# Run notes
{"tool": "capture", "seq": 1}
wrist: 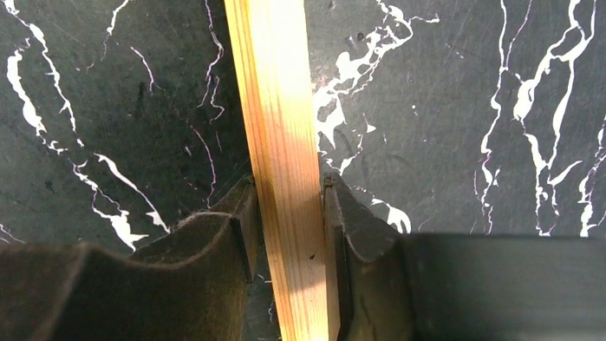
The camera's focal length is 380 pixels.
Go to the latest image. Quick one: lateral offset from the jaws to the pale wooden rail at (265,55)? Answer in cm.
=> left 0.6 cm
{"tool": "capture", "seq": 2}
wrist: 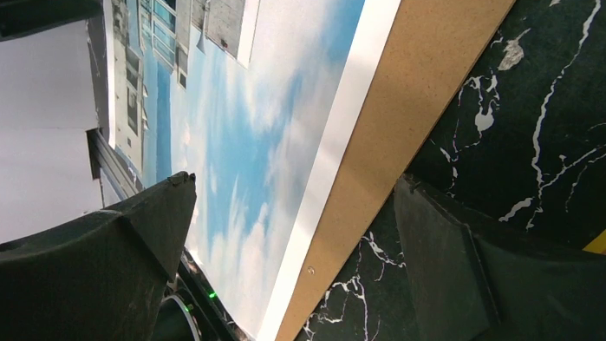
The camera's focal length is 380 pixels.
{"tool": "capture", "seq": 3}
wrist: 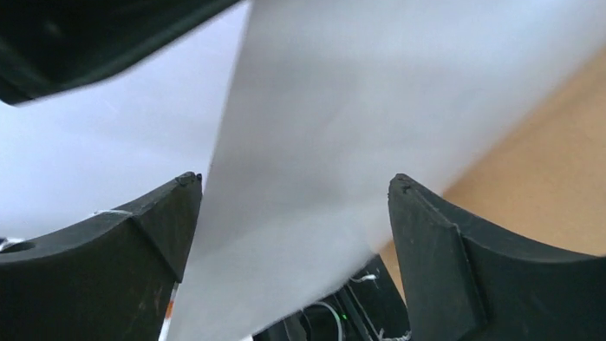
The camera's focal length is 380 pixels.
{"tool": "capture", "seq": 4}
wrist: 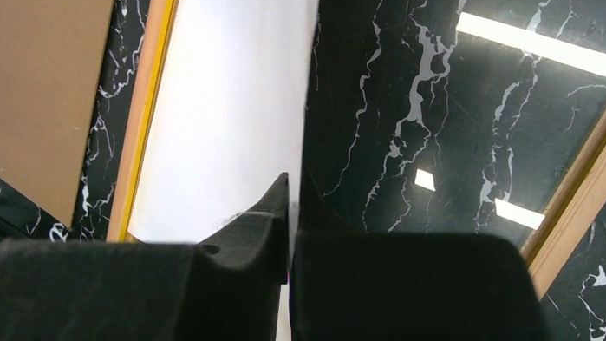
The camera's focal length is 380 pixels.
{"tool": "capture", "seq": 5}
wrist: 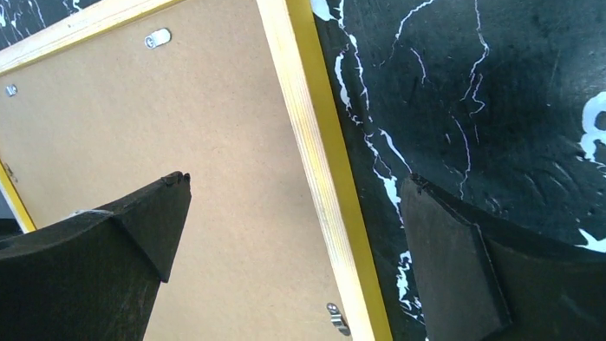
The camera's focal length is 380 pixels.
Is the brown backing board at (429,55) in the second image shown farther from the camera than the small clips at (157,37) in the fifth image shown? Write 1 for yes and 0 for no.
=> 0
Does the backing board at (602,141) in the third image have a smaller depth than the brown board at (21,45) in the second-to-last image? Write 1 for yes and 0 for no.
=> 1
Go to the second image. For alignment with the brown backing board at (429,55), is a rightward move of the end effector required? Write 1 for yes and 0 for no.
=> 1
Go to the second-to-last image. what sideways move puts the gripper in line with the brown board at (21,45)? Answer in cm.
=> left 28.5 cm
